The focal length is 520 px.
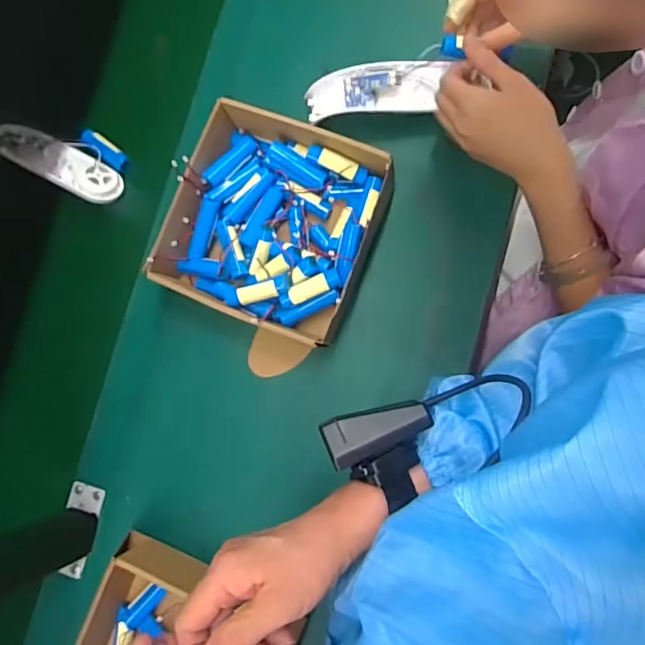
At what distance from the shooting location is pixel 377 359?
545 mm

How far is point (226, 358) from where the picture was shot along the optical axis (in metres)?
0.570

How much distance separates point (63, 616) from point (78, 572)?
49 millimetres

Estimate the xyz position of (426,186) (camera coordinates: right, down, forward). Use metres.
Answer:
(0.108, -0.141, 0.543)

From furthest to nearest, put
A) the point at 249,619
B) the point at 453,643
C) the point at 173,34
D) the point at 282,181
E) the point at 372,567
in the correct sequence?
1. the point at 173,34
2. the point at 282,181
3. the point at 249,619
4. the point at 372,567
5. the point at 453,643

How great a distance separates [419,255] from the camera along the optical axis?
54.1 cm

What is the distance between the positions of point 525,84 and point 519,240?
20.5cm

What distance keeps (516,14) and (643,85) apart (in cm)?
12.8

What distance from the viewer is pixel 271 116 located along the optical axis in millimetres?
528

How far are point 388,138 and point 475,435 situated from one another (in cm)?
34.7

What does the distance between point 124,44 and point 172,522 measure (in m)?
0.549

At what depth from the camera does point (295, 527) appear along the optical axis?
12.70 inches

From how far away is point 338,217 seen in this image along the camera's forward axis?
0.537 metres

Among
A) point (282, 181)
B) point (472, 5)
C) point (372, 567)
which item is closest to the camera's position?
point (372, 567)

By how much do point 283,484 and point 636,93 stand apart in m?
0.502

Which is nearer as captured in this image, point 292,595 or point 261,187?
point 292,595

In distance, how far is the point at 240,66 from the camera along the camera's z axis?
59.1 cm

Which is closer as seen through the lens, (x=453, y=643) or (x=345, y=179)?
(x=453, y=643)

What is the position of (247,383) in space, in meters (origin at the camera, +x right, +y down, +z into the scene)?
(-0.081, 0.066, 0.564)

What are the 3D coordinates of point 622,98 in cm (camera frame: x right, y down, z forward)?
(28.3, -21.2, 49.2)

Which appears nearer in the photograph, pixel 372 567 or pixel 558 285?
pixel 372 567

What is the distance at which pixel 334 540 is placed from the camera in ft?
1.039

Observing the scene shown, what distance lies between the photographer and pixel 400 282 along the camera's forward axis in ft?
1.785
